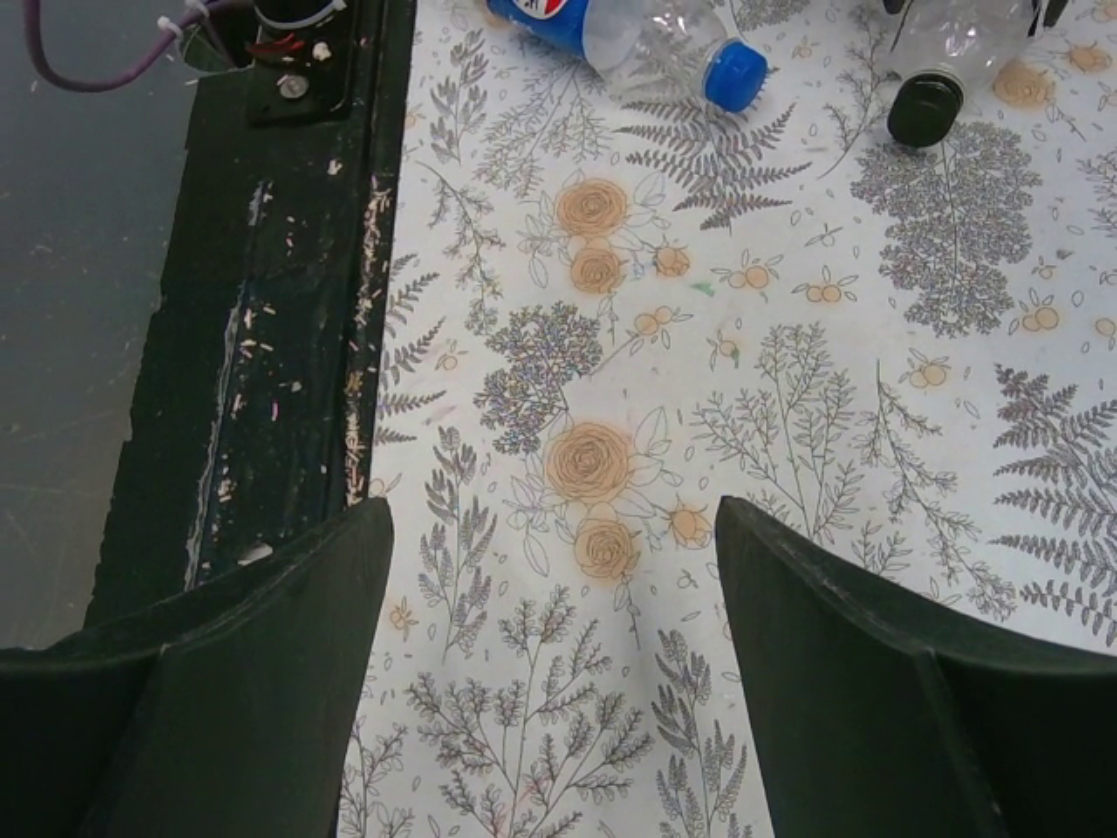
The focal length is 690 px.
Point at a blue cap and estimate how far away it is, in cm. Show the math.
Pixel: (739, 68)
Endpoints: (711, 63), (758, 90)
Size in the image = sqrt((758 - 711)**2 + (90 - 63)**2) = 54 px
Actual size ~ 2.8 cm
Distance from the camera = focal length * actual size / size in the image = 690 * 2.8 / 54 = 35.8 cm
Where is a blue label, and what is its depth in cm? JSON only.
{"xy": [555, 27], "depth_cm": 37.9}
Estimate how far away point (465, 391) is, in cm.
34.6
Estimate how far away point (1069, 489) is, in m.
0.286
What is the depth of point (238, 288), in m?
0.393
